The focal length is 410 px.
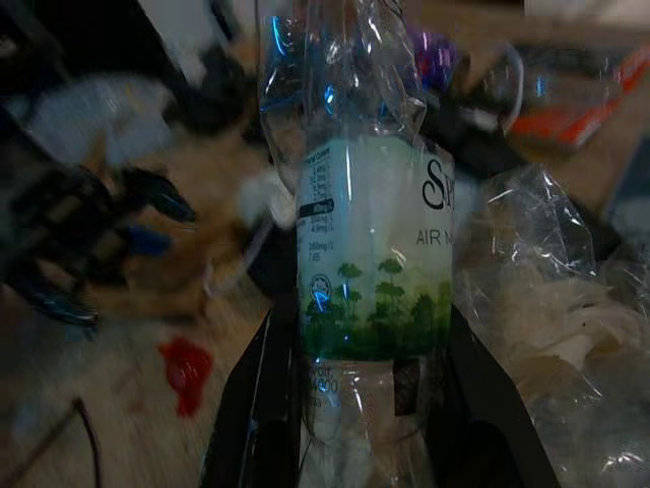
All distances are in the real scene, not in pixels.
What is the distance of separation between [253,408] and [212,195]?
0.388 m

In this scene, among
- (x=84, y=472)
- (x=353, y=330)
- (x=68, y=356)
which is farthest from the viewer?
(x=68, y=356)

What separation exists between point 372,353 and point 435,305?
0.52 inches

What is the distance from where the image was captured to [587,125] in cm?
36.9

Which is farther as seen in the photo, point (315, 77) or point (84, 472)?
point (84, 472)

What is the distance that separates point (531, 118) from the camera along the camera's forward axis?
38.9cm

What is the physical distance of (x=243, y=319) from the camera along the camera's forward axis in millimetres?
307

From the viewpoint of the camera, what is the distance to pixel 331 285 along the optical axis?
0.230 feet

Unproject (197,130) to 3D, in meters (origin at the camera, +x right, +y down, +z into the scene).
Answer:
(-0.167, -0.141, 0.536)

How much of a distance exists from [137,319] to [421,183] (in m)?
0.320

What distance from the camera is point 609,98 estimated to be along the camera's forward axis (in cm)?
38.6

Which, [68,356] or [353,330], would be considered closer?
[353,330]

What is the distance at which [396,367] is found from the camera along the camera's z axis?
6.8 cm

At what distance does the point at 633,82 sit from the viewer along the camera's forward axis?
0.393 m

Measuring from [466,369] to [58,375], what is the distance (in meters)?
0.348

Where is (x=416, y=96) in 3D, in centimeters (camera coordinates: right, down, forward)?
(1.9, -2.9, 8.4)

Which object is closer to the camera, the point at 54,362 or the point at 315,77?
the point at 315,77

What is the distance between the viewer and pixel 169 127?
54.8cm

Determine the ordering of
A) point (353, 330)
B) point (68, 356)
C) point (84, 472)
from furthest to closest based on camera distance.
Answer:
point (68, 356) → point (84, 472) → point (353, 330)

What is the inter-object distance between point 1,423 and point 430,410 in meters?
0.358

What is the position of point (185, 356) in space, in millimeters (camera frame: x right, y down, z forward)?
(-102, 86, 298)

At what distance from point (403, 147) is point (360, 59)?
2.4cm

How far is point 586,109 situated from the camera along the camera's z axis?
1.256 ft
